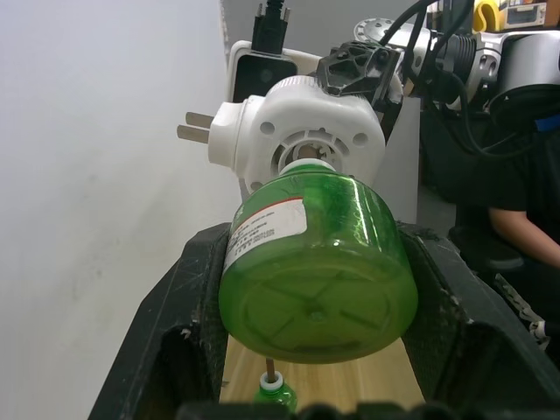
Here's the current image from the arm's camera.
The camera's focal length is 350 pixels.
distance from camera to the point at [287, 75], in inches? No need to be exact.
Approximately 9 in
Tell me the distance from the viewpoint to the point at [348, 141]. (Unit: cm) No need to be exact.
Approximately 13 cm
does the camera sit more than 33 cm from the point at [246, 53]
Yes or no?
No
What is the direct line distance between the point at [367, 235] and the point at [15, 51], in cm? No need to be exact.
Approximately 26 cm
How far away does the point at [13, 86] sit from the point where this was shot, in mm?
Approximately 215 mm
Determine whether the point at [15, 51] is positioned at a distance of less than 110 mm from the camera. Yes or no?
No
